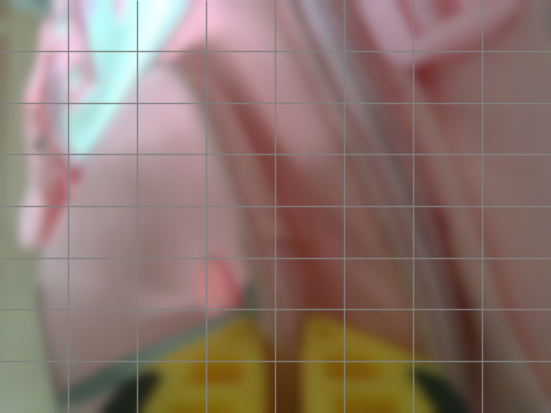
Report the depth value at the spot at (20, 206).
53.7 cm.
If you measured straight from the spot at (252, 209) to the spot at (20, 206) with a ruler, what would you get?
59.6 cm.
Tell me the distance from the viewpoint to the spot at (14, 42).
53.3 cm.
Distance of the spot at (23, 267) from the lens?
54.1 cm.
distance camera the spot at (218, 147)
10.1 cm.
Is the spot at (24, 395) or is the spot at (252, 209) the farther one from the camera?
The spot at (24, 395).
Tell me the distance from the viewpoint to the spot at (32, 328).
54.8 cm.
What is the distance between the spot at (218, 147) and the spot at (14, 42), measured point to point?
63.5 cm.
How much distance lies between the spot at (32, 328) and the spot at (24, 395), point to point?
10.7 cm.
